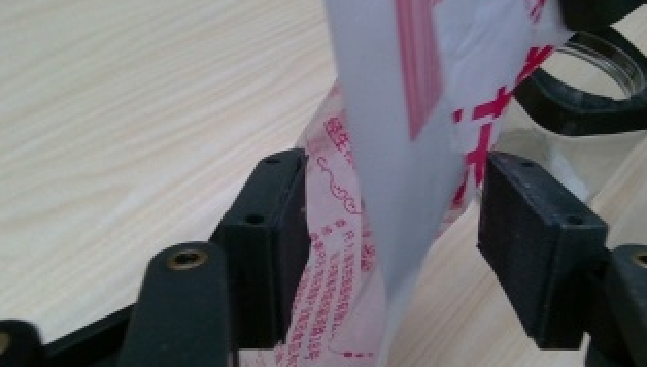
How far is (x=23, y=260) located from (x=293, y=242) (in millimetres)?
170

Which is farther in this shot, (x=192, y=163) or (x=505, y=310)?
(x=192, y=163)

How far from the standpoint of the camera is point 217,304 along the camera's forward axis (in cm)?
6.6

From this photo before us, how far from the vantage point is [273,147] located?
26.1 centimetres

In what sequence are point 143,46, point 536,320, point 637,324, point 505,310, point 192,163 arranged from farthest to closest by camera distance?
1. point 143,46
2. point 192,163
3. point 505,310
4. point 536,320
5. point 637,324

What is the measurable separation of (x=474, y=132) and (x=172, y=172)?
18.6 cm

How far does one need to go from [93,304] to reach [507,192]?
0.581 ft

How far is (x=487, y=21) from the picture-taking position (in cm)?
9.5

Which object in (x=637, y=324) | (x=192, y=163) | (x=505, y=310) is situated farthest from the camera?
(x=192, y=163)

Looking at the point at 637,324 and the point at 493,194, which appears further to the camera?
the point at 493,194

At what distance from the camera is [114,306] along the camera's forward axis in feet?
0.643

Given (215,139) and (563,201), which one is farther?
(215,139)

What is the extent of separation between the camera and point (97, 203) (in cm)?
22.9

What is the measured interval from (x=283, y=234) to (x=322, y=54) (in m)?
0.264

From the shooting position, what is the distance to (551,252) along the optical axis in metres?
0.076

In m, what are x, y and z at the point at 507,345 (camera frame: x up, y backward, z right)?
(-0.073, -0.194, 0.083)

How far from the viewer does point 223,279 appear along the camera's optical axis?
0.072m

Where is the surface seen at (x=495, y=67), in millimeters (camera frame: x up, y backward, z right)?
(27, -102, 41)

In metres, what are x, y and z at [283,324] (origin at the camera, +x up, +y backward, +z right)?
(-0.026, -0.085, -0.007)

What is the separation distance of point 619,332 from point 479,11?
0.067 m

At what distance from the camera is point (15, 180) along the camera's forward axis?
234 millimetres

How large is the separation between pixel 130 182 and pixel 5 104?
0.096 m

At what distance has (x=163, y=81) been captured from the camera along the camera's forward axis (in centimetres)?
29.2
